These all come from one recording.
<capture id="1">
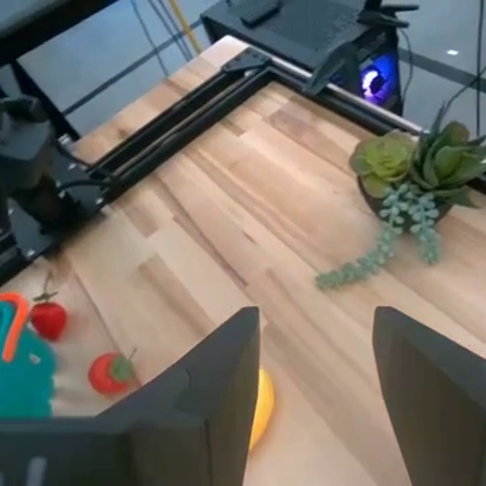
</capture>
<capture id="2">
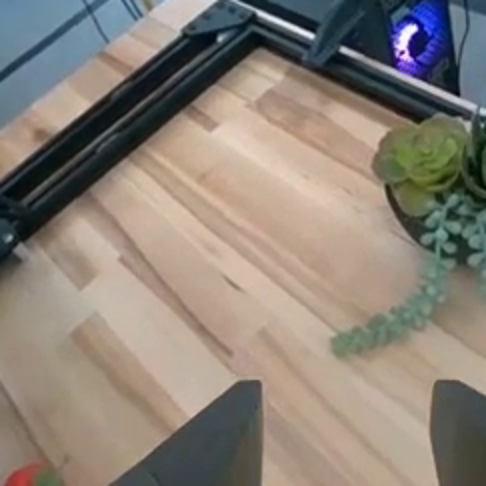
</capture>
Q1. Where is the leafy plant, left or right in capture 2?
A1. right

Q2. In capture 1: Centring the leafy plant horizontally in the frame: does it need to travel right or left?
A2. left

